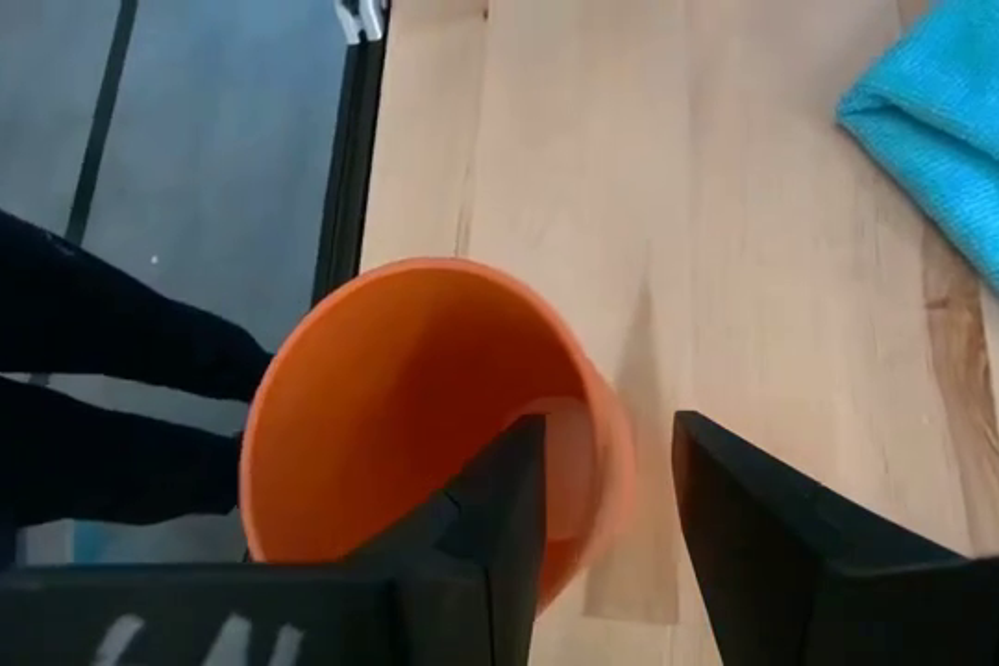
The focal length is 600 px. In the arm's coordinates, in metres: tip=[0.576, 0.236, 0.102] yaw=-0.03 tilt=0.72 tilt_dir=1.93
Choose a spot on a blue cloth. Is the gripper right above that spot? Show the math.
Blue cloth: at (988, 111)
Where the gripper would land: (686, 475)
Error right in the image ≈ 0.100 m
Error up in the image ≈ 0.105 m
Image right, in the arm's axes = (cos(yaw), sin(yaw)) = (cos(-0.03), sin(-0.03)) = (1.000, -0.030)
Image up, in the arm's axes = (-sin(yaw), cos(yaw)) = (0.030, 1.000)
Move = error right × image right + error up × image up = 0.100 × (1.000, -0.030) + 0.105 × (0.030, 1.000) = (0.103, 0.102) m
Target = tip + move = (0.576, 0.236) + (0.103, 0.102) = (0.679, 0.338) m
Distance to move = √(0.103² + 0.102²) = 0.145 m
Lined up (within 0.02 m)? 0.145 ≥ 0.02, so no
